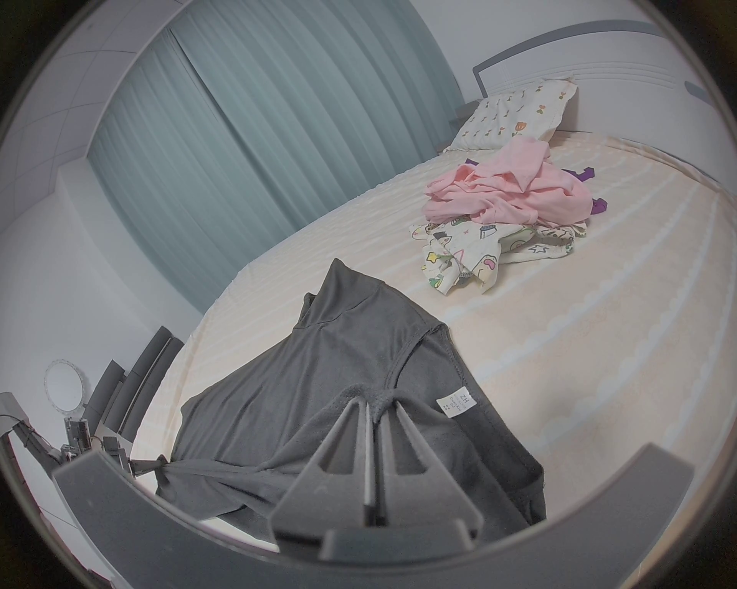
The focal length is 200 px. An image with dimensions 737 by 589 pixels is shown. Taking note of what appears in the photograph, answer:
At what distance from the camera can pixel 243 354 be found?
39.6cm

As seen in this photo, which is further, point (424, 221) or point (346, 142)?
point (346, 142)

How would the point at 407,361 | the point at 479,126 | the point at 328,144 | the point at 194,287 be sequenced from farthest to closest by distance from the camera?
the point at 194,287 → the point at 328,144 → the point at 479,126 → the point at 407,361

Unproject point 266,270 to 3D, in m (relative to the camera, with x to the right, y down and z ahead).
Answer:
(-0.481, -0.117, 0.874)

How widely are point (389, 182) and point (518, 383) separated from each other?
1.110m

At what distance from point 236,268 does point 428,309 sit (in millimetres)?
2023

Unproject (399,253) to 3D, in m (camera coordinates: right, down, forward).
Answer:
(0.062, -0.082, 0.386)

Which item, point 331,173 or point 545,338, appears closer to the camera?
point 545,338

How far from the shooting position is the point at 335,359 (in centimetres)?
25.7

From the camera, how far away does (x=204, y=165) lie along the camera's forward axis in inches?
43.99

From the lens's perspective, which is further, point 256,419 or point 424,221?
point 424,221

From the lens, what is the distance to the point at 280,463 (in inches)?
6.36

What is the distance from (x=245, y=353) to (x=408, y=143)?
62.24 inches

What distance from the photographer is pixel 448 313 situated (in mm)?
228

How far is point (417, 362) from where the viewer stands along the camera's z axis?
20.1 cm

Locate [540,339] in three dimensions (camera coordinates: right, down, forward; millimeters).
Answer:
(165, 42, 151)

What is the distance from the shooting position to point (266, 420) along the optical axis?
0.748 ft

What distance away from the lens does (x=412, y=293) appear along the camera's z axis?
0.282m

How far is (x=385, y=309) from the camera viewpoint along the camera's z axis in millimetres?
277

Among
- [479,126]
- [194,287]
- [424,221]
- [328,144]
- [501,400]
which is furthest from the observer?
[194,287]

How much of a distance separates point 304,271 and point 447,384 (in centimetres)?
50.9

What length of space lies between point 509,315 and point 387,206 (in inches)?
23.22

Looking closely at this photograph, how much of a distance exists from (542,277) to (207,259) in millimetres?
2308
